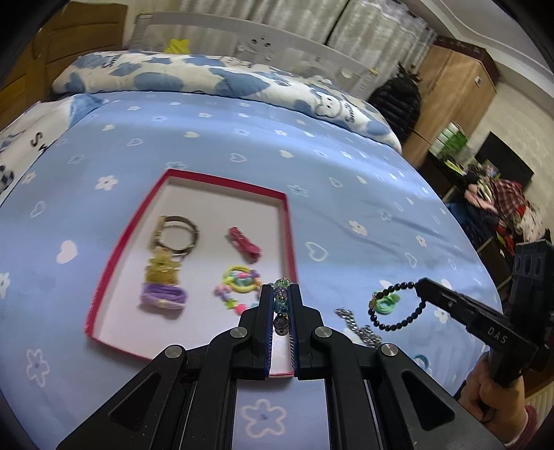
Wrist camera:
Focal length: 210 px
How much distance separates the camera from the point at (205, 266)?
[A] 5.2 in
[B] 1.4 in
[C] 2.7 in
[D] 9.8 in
D
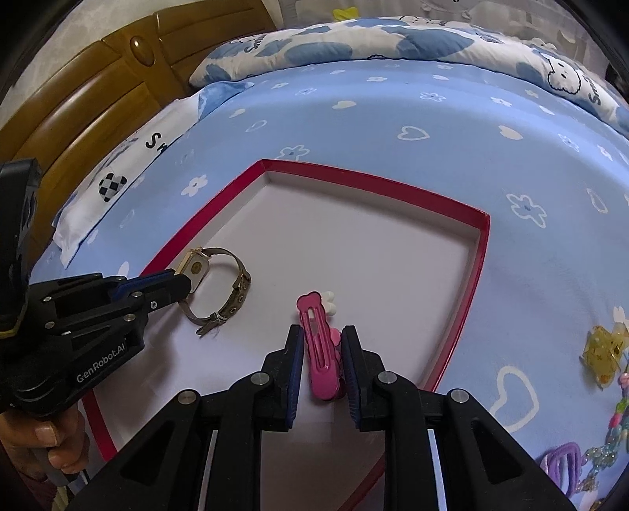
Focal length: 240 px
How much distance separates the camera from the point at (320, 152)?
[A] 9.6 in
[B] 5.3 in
A
